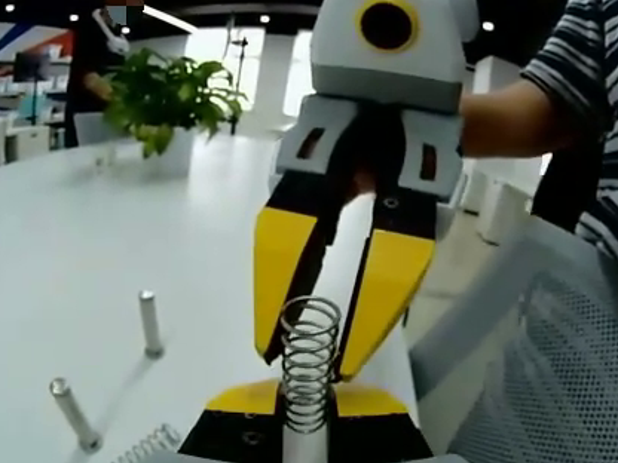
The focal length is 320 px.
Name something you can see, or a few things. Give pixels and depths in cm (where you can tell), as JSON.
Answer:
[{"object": "pins", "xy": [72, 414], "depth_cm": 11.0}, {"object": "mesh chair", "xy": [584, 417]}]

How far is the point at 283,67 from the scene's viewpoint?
4.63m

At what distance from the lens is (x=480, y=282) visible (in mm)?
241

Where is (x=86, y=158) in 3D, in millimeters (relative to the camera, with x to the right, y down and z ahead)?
(-768, -256, 874)

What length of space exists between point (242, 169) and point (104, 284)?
67.3cm

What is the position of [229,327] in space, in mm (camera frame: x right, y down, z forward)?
(-71, 86, 268)

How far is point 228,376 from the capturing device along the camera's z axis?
213mm

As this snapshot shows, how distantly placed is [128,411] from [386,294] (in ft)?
0.62

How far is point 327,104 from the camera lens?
0.15 m

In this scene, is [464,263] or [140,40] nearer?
[464,263]

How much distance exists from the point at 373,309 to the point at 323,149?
0.07 meters

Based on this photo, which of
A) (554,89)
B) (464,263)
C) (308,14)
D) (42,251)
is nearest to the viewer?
(554,89)

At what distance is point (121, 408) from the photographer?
159 mm

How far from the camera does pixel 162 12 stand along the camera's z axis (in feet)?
12.78

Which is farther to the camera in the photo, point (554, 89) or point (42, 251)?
point (42, 251)

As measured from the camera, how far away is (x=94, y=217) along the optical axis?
0.44m

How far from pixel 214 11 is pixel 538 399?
5.57 m

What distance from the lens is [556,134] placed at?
9.99 inches
